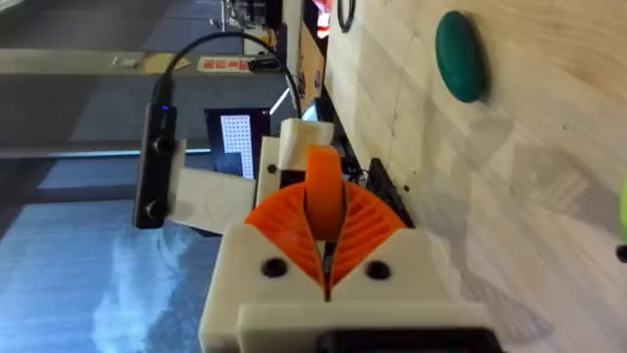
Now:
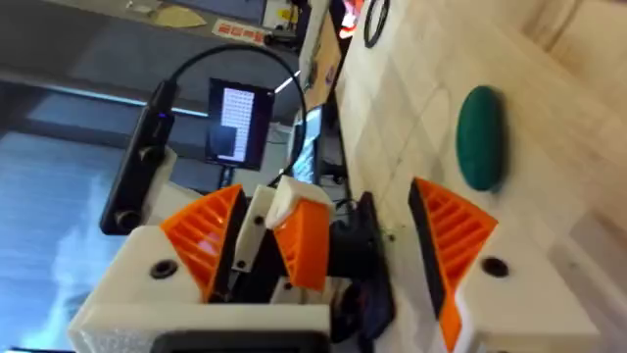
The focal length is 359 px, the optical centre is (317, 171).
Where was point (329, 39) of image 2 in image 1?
[309, 48]
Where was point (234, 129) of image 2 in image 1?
[238, 154]
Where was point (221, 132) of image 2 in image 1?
[227, 159]
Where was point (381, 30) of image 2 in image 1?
[353, 12]
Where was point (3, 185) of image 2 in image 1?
[28, 257]
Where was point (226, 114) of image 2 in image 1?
[227, 141]
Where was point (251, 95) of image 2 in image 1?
[247, 118]
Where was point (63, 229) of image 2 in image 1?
[92, 288]
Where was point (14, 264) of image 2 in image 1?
[52, 330]
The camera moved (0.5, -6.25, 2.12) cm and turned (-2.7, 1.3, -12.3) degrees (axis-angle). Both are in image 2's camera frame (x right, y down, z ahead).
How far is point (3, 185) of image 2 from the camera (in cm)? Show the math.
Same point in image 1: (28, 257)
Lens distortion: small
Without the rotation = (28, 257) rotated by (2.7, -1.3, 12.3) degrees = (6, 176)
Parallax in y = 176 − 185 = -9 px, too small to triangulate
Estimated depth ≈ 239.3 cm
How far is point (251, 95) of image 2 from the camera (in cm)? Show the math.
Same point in image 1: (247, 118)
Lens distortion: small
Without the rotation = (247, 118) rotated by (2.7, -1.3, 12.3) degrees = (253, 86)
Parallax in y = 86 − 95 = -9 px, too small to triangulate
Estimated depth ≈ 186.5 cm
